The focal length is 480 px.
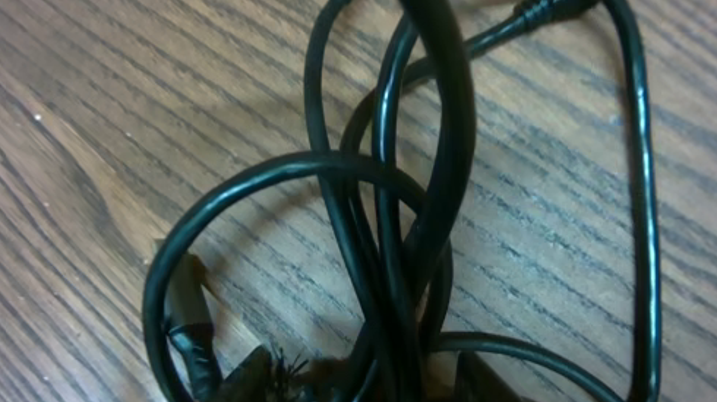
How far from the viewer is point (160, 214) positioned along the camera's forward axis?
13.5 centimetres

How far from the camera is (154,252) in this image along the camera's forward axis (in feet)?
0.438

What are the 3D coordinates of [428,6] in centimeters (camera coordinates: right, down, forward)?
(0.9, -2.6, 6.3)

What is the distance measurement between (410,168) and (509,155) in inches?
1.05

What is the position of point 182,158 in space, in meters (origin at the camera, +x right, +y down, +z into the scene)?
(-0.050, -0.012, 0.136)

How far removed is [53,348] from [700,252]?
175 millimetres

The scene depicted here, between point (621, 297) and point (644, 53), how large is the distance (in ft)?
0.214

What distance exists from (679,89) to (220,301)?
0.444 ft

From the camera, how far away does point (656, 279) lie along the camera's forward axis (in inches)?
4.56

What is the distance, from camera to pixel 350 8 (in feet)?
0.441

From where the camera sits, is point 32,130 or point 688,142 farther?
point 32,130

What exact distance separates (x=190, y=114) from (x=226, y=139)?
0.043 feet

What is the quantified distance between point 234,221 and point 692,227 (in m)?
0.121

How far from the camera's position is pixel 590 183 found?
12.2 centimetres

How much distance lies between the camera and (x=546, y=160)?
0.124m

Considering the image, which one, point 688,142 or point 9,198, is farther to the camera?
point 9,198

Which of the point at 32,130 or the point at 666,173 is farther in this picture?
the point at 32,130

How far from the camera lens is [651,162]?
0.119 metres

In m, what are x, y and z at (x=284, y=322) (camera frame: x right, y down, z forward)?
(-0.020, 0.032, 0.128)

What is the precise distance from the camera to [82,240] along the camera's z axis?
5.38 inches

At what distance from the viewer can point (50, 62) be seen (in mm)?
144
